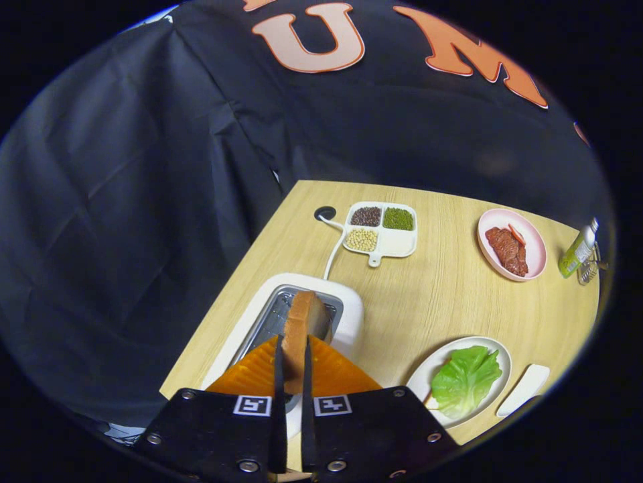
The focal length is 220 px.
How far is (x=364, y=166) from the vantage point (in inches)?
27.91

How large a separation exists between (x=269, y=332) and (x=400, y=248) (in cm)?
31.3

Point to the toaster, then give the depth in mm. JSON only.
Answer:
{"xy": [352, 315], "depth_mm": 195}

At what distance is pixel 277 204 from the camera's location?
974 millimetres

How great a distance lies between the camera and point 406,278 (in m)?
0.386

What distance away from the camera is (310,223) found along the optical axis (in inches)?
21.12

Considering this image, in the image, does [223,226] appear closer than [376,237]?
No

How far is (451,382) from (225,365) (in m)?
0.308

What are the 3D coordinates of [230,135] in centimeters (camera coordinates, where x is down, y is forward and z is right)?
(-47.3, 70.1, -33.5)

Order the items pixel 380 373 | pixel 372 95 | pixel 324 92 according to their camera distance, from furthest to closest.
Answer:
pixel 324 92, pixel 372 95, pixel 380 373

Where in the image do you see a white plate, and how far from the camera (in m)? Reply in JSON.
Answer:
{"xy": [429, 376], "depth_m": 0.238}

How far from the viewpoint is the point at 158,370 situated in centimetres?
57.0

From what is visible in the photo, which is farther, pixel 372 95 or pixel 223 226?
pixel 223 226

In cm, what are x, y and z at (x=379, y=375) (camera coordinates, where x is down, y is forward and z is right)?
(23.3, 27.1, 9.8)

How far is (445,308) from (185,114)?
96.7 cm

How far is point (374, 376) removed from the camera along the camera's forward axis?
272 mm

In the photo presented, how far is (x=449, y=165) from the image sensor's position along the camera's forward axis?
1.714 feet

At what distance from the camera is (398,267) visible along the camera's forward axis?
404 mm

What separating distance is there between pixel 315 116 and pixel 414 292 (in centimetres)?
65.4
